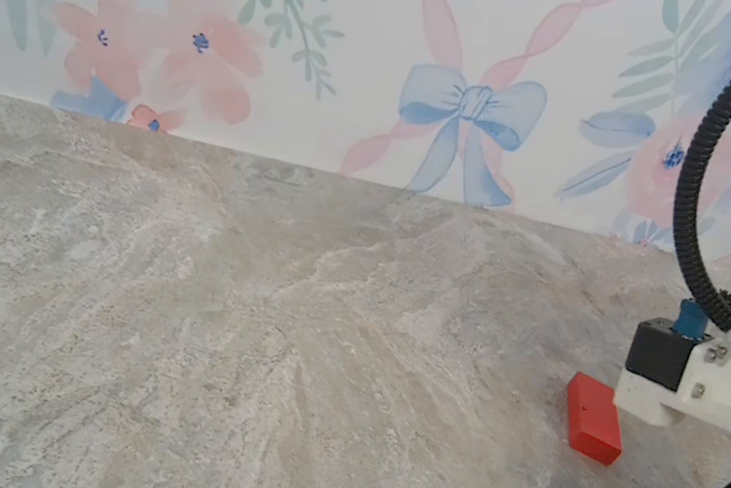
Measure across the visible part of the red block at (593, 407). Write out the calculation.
Physical size: about 5.5 cm
Edge pixels: (593, 378), (595, 460)
Size in pixels = sqrt((595 - 593)^2 + (460 - 378)^2) = 82 px
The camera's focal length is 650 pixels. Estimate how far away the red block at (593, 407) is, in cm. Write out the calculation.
Depth = focal length * physical size / size in pixels = 650 * 5.5 / 82 = 43.6 cm
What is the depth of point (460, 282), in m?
0.488
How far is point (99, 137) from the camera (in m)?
0.440
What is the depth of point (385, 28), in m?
0.503
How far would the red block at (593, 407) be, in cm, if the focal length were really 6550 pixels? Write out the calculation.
Depth = focal length * physical size / size in pixels = 6550 * 5.5 / 82 = 439.3 cm
